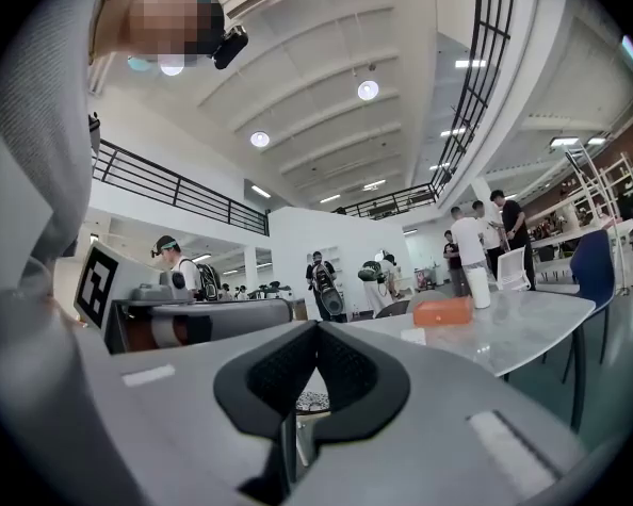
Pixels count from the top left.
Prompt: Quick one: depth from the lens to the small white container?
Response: 0.40 m

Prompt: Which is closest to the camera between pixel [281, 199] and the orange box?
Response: the orange box

